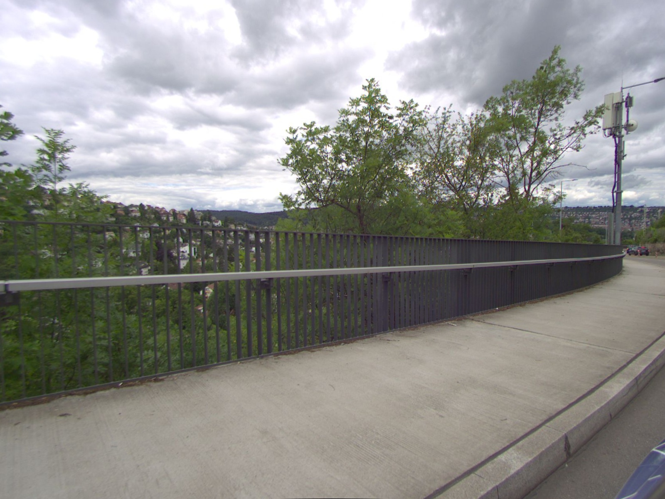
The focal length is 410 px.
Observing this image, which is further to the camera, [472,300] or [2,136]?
[472,300]

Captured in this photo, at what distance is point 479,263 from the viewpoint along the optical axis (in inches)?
277

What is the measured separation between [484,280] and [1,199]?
701cm

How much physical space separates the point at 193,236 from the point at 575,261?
10.9 metres

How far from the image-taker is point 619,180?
23.2m

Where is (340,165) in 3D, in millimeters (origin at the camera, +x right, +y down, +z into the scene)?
(174, -1725, 8798)

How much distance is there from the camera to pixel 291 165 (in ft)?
27.0

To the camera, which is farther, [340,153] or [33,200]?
[340,153]

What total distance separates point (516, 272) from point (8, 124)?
8.50 metres

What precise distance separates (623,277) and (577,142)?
19.9ft

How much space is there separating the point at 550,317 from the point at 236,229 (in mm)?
5727

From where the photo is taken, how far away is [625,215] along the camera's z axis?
23227 mm

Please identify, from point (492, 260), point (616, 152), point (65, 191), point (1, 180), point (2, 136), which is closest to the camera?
point (2, 136)

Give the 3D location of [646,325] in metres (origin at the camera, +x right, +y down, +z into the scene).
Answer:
(5.24, 1.21, 6.88)

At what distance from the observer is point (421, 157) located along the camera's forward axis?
38.3ft

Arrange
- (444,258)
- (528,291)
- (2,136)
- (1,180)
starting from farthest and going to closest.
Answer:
(528,291)
(444,258)
(1,180)
(2,136)

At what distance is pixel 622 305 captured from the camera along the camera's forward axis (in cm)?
875

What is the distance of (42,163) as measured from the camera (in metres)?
4.72

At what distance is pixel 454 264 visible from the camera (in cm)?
647

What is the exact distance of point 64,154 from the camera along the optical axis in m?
4.84

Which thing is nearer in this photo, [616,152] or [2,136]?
[2,136]

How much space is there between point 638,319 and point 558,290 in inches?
120

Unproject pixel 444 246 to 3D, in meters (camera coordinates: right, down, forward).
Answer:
(1.79, -0.05, 6.59)
